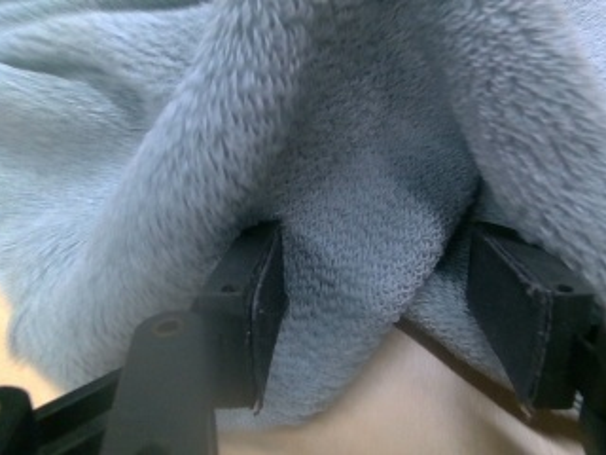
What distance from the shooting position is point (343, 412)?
9.6 cm

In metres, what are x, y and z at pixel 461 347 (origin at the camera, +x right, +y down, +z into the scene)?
(0.037, 0.028, 0.093)

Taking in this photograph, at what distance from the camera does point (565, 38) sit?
7.3cm

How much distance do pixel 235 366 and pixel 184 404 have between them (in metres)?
0.02

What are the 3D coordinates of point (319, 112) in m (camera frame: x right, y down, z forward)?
(0.004, -0.025, 0.090)

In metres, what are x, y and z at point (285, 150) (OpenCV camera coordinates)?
(-0.004, -0.017, 0.091)

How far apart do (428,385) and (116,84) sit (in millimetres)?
154

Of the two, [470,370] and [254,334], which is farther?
[470,370]

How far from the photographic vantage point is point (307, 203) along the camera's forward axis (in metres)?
0.10

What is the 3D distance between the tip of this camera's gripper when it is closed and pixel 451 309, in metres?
0.03

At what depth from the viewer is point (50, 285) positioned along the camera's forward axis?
0.12m

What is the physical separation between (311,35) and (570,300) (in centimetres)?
6.6

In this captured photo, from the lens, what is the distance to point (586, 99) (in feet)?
0.24

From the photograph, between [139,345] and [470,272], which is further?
[470,272]

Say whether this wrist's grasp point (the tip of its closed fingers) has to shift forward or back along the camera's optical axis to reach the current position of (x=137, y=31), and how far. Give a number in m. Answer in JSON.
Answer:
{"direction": "forward", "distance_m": 0.055}

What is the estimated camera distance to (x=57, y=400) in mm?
66

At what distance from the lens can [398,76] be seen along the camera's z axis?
0.09 meters

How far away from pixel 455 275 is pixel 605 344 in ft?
0.14

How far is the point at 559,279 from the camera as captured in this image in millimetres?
67

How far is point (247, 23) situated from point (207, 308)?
0.05 meters

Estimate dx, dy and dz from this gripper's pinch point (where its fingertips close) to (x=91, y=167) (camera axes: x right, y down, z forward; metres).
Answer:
(-0.097, -0.029, 0.050)

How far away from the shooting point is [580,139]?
0.236ft

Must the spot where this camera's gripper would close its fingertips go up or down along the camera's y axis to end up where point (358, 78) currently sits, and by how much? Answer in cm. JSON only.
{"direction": "up", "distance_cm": 3.9}
